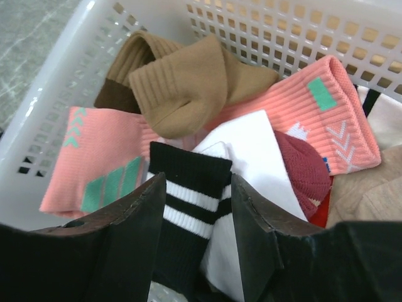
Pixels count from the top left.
Q1. fingers to the black-and-white striped sock near x=187, y=220 how far
a. 15.0 centimetres
b. 7.8 centimetres
c. 4.0 centimetres
A1. c.

Q2. How far is it from the fingertips to the white basket near x=264, y=25?
a. 11.8 centimetres
b. 6.6 centimetres
A2. a.

